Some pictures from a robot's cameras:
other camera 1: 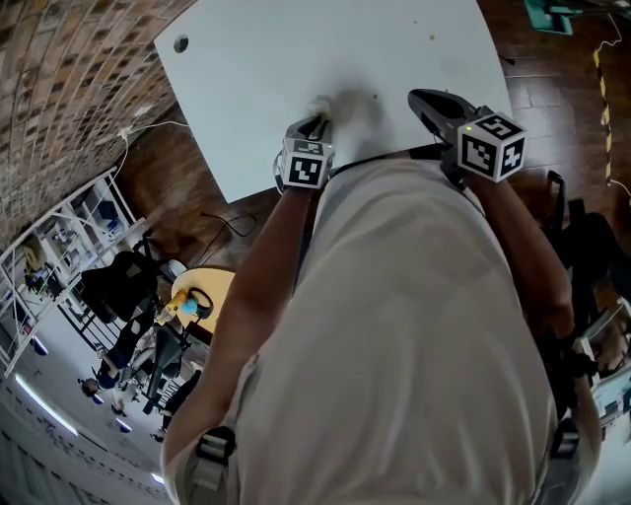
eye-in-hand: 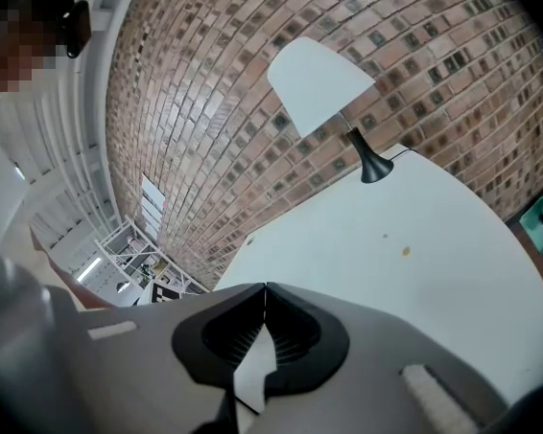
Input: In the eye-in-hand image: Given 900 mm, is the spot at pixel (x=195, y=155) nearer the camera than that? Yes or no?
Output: yes
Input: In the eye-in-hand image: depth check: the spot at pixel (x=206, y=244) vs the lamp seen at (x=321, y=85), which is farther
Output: Between the spot at pixel (x=206, y=244) and the lamp seen at (x=321, y=85), the one lying at greater depth is the spot at pixel (x=206, y=244).
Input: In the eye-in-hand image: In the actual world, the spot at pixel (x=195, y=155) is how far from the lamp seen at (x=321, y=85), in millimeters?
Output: The segment joining the spot at pixel (x=195, y=155) and the lamp seen at (x=321, y=85) has a length of 639 mm.
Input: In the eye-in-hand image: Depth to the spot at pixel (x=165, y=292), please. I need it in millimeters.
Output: The range from the camera to the spot at pixel (x=165, y=292) is 191 mm.
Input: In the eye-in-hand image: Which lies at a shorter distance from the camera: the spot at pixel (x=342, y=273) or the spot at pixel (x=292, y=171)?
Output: Out of the spot at pixel (x=342, y=273) and the spot at pixel (x=292, y=171), closest to the camera is the spot at pixel (x=342, y=273).
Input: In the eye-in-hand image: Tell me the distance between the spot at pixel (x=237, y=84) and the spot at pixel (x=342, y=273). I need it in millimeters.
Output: The actual distance between the spot at pixel (x=237, y=84) and the spot at pixel (x=342, y=273) is close to 627 mm.
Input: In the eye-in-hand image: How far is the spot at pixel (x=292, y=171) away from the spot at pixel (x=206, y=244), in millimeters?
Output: The Euclidean distance from the spot at pixel (x=292, y=171) to the spot at pixel (x=206, y=244) measures 956 mm.
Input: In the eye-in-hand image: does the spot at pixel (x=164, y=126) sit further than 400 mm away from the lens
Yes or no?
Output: yes
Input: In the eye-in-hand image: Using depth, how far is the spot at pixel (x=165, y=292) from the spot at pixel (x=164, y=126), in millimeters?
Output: The actual distance between the spot at pixel (x=165, y=292) and the spot at pixel (x=164, y=126) is close to 816 mm.
